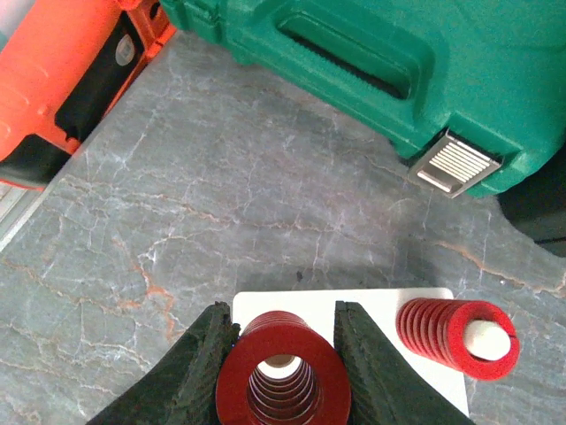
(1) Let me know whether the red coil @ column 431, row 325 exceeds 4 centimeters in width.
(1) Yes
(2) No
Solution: (2) No
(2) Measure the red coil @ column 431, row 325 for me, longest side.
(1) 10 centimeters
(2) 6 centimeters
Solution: (2) 6 centimeters
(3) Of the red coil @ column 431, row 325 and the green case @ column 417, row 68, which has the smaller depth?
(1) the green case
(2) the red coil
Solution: (2) the red coil
